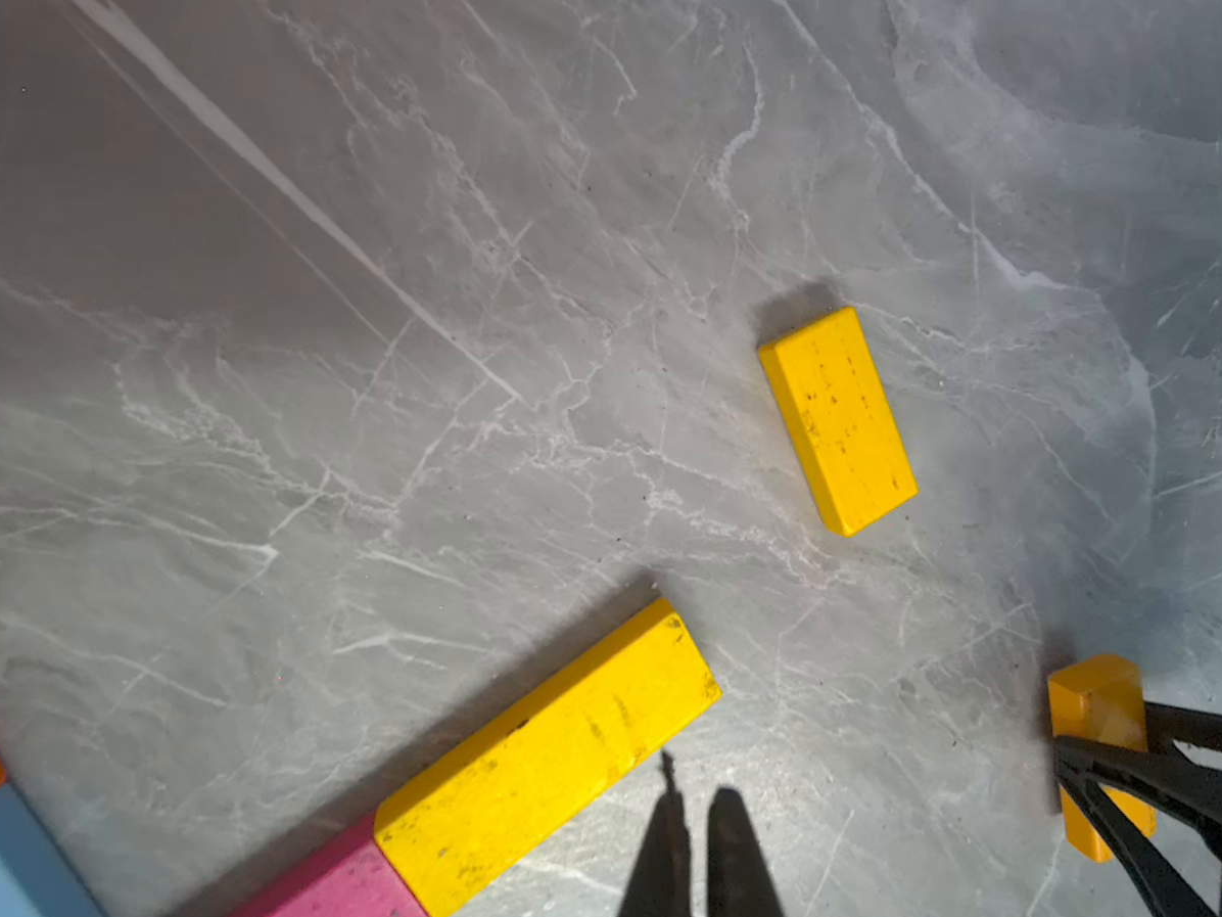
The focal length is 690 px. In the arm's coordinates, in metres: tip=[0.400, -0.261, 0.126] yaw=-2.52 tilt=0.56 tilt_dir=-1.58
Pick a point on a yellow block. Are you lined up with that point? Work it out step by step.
Yellow block: pixel (585, 728)
Spot straight below the gripper: (576, 619)
Gap right in the picture ≈ 0.000 m
Gap up in the picture ≈ -0.024 m
Picture right, in the arm's axes = (cos(yaw), sin(yaw)) = (cos(-2.52), sin(-2.52)) = (-0.813, -0.582)
Picture up, in the arm's axes = (-sin(yaw), cos(yaw)) = (0.582, -0.813)
Move = gap right * picture right + gap up * picture up = 0.000 * (-0.813, -0.582) + (-0.024) * (0.582, -0.813) = (-0.014, 0.020) m
Target = tip + move = (0.400, -0.261) + (-0.014, 0.020) = (0.386, -0.241) m
Length of the move = sqrt((-0.014)^2 + 0.020^2) = 0.024 m
Lined up (within 0.02 m)? 0.024 >= 0.02, so no
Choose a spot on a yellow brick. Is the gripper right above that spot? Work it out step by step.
Yellow brick: pixel (1096, 690)
Spot straight below the gripper: (576, 619)
Gap right in the picture ≈ 0.177 m
Gap up in the picture ≈ -0.037 m
Picture right, in the arm's axes = (cos(yaw), sin(yaw)) = (cos(-2.52), sin(-2.52)) = (-0.813, -0.582)
Picture up, in the arm's axes = (-sin(yaw), cos(yaw)) = (0.582, -0.813)
Move = gap right * picture right + gap up * picture up = 0.177 * (-0.813, -0.582) + (-0.037) * (0.582, -0.813) = (-0.165, -0.073) m
Target = tip + move = (0.400, -0.261) + (-0.165, -0.073) = (0.235, -0.334) m
Length of the move = sqrt((-0.165)^2 + (-0.073)^2) = 0.180 m
Lined up (within 0.02 m)? 0.180 >= 0.02, so no
